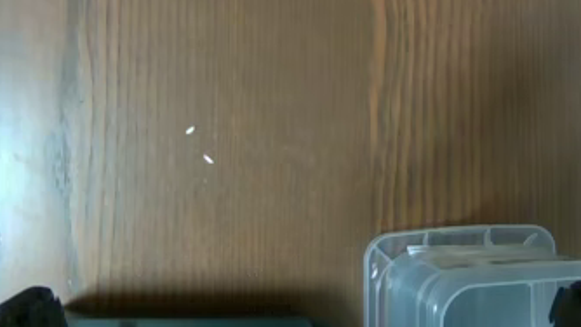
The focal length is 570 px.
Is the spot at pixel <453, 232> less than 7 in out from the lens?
Nope

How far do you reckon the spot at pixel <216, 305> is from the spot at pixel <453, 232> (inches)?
6.6 in

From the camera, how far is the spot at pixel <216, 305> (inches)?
14.6 in

